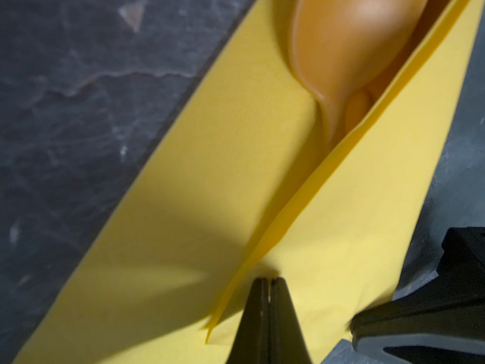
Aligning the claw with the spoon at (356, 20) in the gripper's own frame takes two centimetres right and nine centimetres up.
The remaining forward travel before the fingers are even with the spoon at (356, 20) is one centimetre.
